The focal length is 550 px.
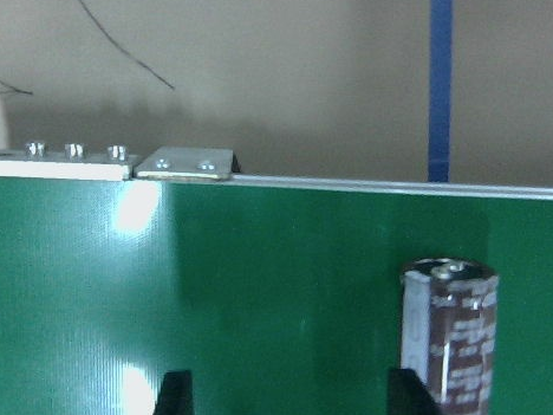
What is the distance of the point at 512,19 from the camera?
25.1cm

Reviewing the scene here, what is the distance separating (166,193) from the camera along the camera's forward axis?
0.616 ft

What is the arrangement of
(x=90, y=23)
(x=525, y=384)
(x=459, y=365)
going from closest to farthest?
1. (x=459, y=365)
2. (x=525, y=384)
3. (x=90, y=23)

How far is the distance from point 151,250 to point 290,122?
0.098 meters

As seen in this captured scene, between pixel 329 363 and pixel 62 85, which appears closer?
pixel 329 363

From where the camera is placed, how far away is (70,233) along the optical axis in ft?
0.621

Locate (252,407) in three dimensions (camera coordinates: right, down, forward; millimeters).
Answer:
(-9, 75, 205)

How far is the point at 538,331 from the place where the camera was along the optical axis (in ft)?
0.671

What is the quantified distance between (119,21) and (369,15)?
113 millimetres

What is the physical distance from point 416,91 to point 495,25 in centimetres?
4.5

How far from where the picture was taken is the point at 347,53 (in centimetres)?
25.0

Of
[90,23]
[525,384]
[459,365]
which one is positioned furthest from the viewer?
[90,23]

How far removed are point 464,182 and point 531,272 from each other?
0.073 meters

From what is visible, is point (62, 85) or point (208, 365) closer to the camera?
point (208, 365)

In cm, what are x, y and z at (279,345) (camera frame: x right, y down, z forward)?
(0.1, 5.1, 20.1)

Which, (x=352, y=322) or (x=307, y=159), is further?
(x=307, y=159)

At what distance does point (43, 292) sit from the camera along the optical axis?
0.633ft

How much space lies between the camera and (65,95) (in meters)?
0.248

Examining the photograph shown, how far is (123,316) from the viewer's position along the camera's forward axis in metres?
0.196

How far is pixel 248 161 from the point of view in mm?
258

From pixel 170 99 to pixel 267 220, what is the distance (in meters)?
0.092

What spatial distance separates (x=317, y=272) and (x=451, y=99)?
0.378 ft

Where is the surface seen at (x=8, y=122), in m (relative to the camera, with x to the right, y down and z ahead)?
(-0.125, -0.040, 0.249)
